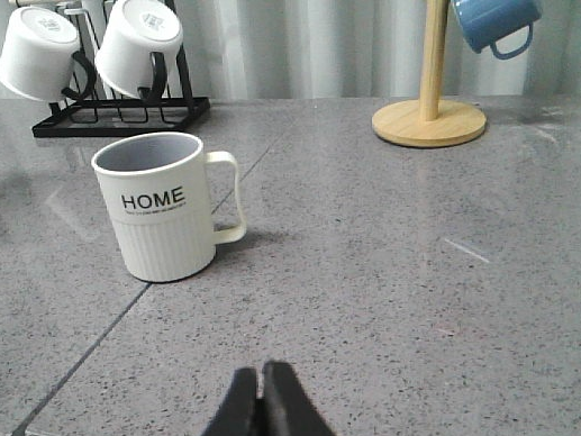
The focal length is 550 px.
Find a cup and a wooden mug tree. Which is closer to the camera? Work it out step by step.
Cup: pixel (151, 174), depth: about 38.2 cm
Wooden mug tree: pixel (426, 123), depth: about 63.3 cm
Comparison: 38.2 < 63.3
Closer: cup
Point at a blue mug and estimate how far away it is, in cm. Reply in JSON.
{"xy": [486, 21], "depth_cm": 54.9}
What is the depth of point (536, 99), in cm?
69.8
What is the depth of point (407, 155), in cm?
59.6
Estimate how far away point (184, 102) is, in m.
0.800
